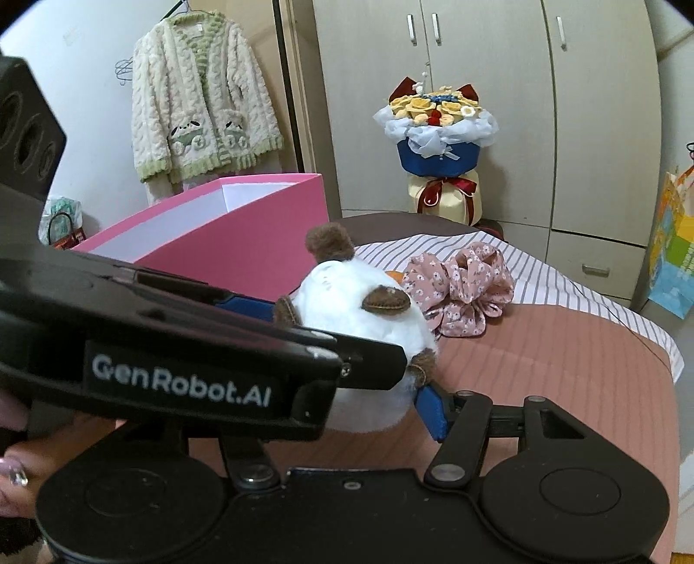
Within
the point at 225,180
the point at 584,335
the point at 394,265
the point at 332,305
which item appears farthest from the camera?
the point at 225,180

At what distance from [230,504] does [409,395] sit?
0.316 ft

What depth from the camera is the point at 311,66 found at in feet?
3.278

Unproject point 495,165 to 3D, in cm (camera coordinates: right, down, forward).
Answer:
(41.3, -40.4, 79.5)

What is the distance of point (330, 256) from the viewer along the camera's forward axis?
165 mm

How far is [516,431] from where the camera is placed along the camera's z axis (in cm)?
8.3

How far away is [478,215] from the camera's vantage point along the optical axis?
0.763 metres

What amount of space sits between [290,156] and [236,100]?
33.9cm

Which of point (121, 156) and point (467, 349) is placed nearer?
point (467, 349)

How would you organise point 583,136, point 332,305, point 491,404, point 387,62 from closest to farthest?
point 491,404
point 332,305
point 583,136
point 387,62

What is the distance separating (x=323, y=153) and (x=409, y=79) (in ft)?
1.976

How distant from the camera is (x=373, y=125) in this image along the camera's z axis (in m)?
0.888

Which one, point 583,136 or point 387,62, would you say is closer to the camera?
point 583,136

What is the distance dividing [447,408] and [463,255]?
6.23 inches

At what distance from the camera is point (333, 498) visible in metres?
0.051

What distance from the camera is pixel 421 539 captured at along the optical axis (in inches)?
1.58

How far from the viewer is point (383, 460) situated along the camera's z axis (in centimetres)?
17.2

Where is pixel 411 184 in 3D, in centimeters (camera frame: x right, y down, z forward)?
(15.4, -31.1, 76.9)

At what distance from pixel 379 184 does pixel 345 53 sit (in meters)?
0.461

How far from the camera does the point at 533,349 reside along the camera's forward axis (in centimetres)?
23.2

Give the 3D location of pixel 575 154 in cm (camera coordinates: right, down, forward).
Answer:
(61.8, -42.0, 65.5)

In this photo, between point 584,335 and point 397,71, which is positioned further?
point 397,71

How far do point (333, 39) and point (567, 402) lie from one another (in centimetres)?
109.9
